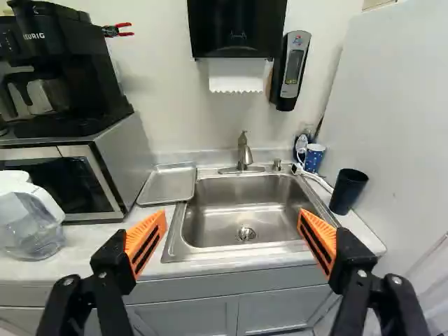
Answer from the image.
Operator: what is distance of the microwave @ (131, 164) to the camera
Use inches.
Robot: 26.5 in
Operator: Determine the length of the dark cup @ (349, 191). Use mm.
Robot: 182 mm
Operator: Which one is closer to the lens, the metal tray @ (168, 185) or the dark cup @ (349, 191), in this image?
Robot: the dark cup
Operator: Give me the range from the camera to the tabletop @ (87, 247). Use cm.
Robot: 54.4 cm
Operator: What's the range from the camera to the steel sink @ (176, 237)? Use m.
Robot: 0.581 m
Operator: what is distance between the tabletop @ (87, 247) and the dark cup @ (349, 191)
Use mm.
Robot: 917 mm
